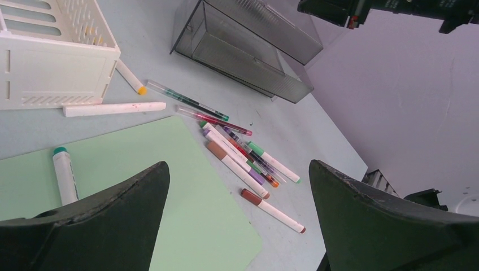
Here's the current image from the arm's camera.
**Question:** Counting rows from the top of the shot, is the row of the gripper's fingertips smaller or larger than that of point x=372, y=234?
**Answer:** smaller

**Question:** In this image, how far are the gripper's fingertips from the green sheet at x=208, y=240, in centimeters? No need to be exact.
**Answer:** 17 cm

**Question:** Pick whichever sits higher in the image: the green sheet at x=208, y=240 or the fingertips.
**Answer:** the fingertips

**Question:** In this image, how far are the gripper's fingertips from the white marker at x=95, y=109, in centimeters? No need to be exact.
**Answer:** 21 cm

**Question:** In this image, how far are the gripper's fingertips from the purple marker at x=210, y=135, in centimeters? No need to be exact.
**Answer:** 22 cm

